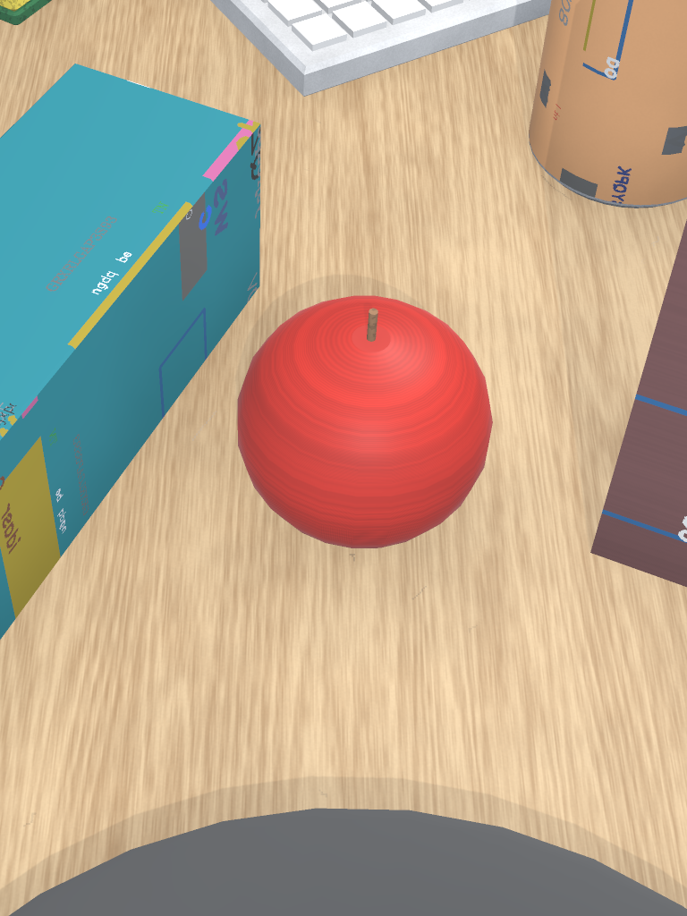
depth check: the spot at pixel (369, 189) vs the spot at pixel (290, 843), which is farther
the spot at pixel (369, 189)
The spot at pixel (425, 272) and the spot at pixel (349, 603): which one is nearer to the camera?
the spot at pixel (349, 603)
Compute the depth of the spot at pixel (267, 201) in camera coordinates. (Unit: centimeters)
54.8 cm
